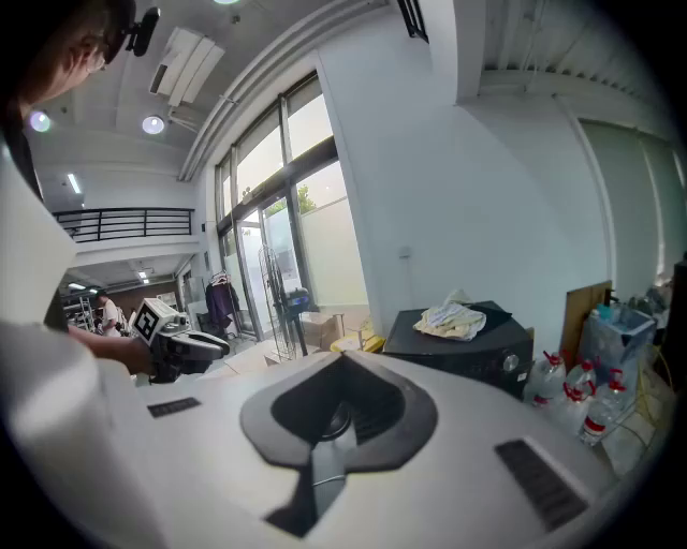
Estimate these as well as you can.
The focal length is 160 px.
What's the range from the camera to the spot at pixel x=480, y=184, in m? 0.876m
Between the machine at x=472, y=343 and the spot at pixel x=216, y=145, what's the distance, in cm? 510.8cm
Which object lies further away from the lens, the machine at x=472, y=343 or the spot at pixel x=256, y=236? The spot at pixel x=256, y=236
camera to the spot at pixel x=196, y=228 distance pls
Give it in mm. 3356mm
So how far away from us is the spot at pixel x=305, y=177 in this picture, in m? 1.985m
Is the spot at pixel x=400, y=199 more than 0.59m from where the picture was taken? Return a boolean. True
